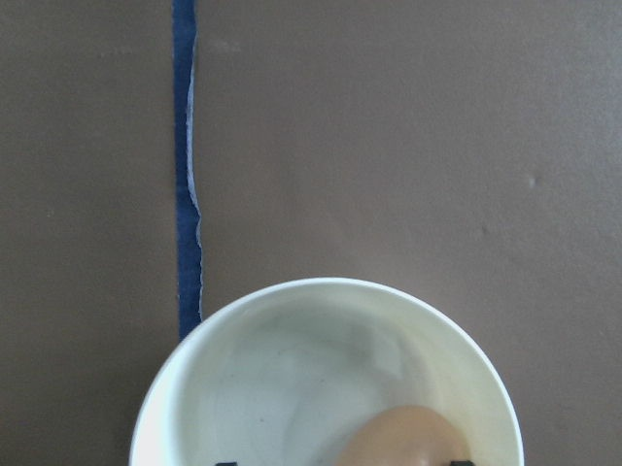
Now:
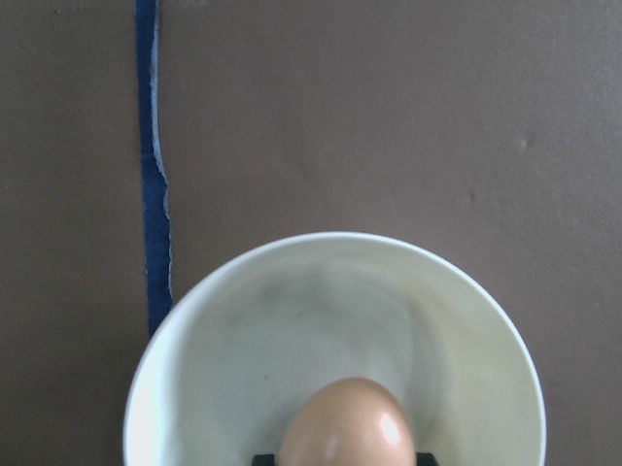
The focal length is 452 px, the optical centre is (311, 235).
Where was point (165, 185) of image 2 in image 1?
[198, 216]
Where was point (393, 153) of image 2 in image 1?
[410, 189]
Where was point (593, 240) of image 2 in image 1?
[597, 272]
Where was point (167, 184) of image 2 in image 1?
[200, 215]
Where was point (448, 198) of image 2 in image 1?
[462, 231]
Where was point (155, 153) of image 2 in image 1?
[189, 187]
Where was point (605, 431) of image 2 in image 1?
[611, 454]
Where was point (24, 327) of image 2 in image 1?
[61, 349]
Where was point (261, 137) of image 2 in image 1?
[288, 173]
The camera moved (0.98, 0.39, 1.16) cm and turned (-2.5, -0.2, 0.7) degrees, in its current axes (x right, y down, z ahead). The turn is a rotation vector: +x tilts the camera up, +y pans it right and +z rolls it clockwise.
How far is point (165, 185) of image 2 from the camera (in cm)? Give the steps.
In image 1: (198, 216)
Lens distortion: small
Corrected for the turn = (198, 216) rotated by (2.5, 0.2, -0.7) degrees = (199, 198)
Parallax in x = 199 − 165 = 34 px
Pixels from centre = 199 − 311 = -112 px
Depth = (focal length × move right − pixels from centre × move ahead) / parallax = (452 × 0.98 − (-112) × 1.16) / 34 = (442.96 − (-129.92)) / 34 = 572.88 / 34 = 16.8 cm
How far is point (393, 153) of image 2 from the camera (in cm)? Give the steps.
In image 1: (410, 189)
Lens distortion: small
Corrected for the turn = (410, 189) rotated by (2.5, 0.2, -0.7) degrees = (412, 168)
Parallax in x = 412 − 393 = 19 px
Pixels from centre = 412 − 311 = 101 px
Depth = (focal length × move right − pixels from centre × move ahead) / parallax = (452 × 0.98 − 101 × 1.16) / 19 = (442.96 − 117.16) / 19 = 325.8 / 19 = 17.1 cm
